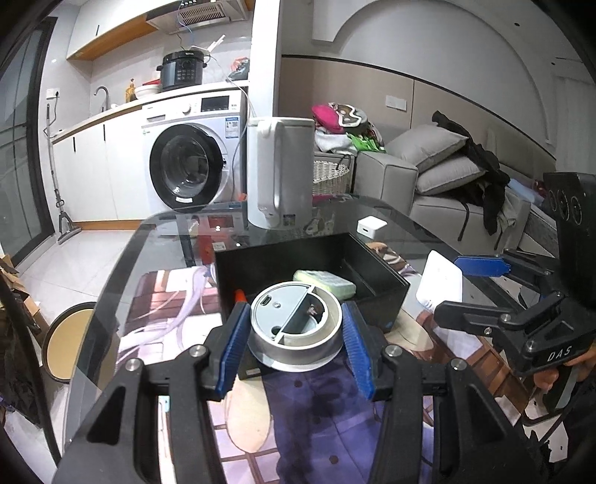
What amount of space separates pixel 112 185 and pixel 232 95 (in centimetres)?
105.5

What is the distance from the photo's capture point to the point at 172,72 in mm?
852

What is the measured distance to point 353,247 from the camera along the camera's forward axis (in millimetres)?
286

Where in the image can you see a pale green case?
(324,283)

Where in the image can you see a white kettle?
(279, 171)

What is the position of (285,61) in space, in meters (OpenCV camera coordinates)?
(-0.084, -1.335, 1.239)

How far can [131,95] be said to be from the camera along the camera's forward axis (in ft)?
3.114

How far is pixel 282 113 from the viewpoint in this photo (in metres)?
1.439

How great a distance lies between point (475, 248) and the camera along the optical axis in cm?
114.7

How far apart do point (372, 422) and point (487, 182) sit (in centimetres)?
156.2

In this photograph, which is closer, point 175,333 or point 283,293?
point 283,293

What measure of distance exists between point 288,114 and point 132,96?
1131 mm

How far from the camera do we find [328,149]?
4.160ft

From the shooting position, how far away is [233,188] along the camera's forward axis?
45.26 inches

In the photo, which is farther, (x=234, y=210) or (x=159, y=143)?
(x=159, y=143)

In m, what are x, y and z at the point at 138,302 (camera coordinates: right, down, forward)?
(-0.218, 0.075, 0.254)

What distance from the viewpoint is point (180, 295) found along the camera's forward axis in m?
0.278

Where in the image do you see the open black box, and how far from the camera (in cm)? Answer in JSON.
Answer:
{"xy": [380, 277], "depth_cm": 24.5}

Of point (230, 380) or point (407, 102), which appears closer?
point (230, 380)

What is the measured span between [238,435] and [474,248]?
61.78 inches
